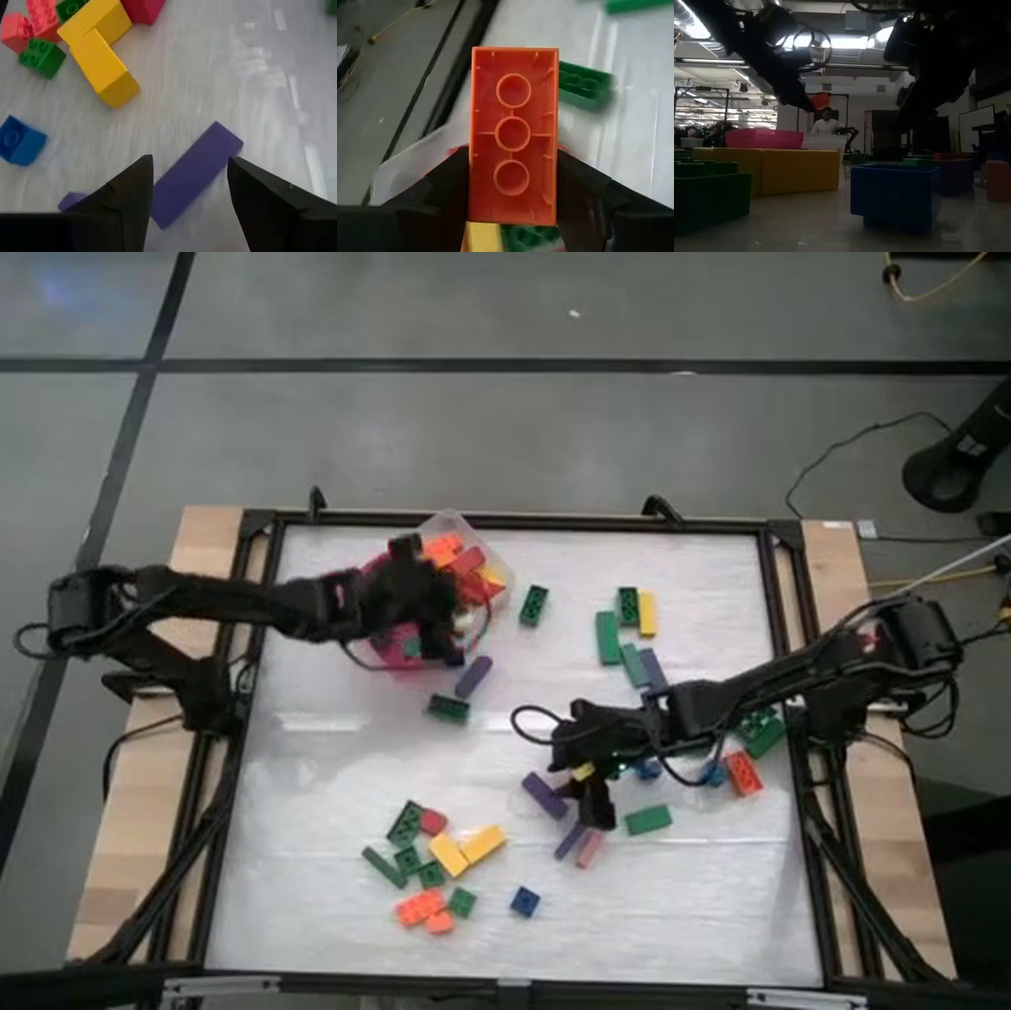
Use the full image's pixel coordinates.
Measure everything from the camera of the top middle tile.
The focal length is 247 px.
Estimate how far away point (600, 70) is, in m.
0.25
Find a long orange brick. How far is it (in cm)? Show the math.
Position in the image: (513, 135)
Edge pixels: (512, 224), (514, 47)
Span in pixels = √((514 − 512)² + (224 − 47)²) = 177 px
Actual span ≈ 6.5 cm
Depth = focal length × actual span / span in pixels = 247 × 6.5 / 177 = 9.1 cm
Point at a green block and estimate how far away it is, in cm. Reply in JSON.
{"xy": [584, 82], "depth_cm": 23.3}
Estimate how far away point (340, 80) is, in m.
2.81
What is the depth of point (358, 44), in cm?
308.2
